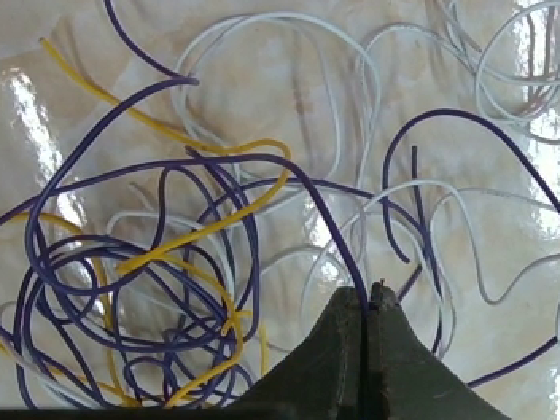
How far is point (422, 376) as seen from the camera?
88mm

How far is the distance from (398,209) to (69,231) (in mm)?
120

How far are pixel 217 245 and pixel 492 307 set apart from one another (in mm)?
113

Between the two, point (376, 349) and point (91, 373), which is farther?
point (91, 373)

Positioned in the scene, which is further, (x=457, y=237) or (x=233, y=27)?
(x=457, y=237)

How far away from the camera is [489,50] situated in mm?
210

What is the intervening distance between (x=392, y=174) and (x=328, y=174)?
2.4cm

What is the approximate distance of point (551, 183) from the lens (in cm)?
22.9

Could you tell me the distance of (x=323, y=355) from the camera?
9.9cm

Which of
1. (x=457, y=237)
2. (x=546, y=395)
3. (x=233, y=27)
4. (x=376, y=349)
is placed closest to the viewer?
(x=376, y=349)

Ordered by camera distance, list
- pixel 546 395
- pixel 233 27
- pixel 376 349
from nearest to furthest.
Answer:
1. pixel 376 349
2. pixel 233 27
3. pixel 546 395

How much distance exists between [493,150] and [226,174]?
99mm

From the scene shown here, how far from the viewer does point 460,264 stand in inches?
9.45

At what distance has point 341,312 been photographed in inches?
4.80

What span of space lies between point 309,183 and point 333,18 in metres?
0.059

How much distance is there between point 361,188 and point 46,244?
11.6 cm

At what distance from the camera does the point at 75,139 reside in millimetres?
225

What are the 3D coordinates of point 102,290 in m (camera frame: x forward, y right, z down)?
(0.237, -0.064, 0.030)

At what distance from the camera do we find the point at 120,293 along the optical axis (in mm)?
243

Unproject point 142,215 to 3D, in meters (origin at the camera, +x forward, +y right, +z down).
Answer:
(0.233, -0.049, 0.002)

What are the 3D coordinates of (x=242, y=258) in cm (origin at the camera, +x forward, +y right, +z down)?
(23.8, -1.3, 1.8)

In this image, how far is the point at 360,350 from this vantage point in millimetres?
102

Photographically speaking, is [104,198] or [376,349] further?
[104,198]
